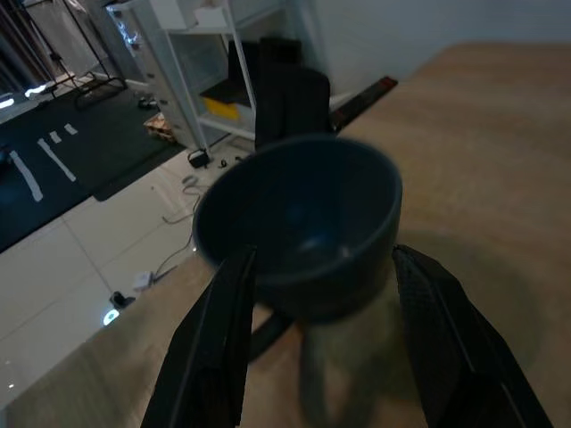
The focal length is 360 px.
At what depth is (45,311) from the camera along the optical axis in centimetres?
123.9

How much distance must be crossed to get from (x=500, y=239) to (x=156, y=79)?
1.703 meters

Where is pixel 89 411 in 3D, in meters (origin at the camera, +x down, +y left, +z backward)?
(0.093, 0.090, -0.165)

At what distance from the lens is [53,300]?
4.172 feet

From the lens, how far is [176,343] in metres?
0.073

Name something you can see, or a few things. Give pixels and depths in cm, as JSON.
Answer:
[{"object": "dark bowl", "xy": [299, 223], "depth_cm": 18.6}]

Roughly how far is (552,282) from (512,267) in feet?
0.053

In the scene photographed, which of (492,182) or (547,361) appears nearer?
(547,361)

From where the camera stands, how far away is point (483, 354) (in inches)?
2.66

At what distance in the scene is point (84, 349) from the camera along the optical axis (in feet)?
0.636

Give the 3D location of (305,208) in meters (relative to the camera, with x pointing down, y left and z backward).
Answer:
(0.000, -0.010, -0.185)

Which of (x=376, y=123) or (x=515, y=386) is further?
(x=376, y=123)

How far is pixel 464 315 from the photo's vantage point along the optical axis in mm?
75

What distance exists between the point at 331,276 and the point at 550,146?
205 mm

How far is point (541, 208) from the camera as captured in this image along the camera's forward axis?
0.637 feet

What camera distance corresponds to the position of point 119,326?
201 millimetres

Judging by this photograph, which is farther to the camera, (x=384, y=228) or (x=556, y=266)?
(x=556, y=266)
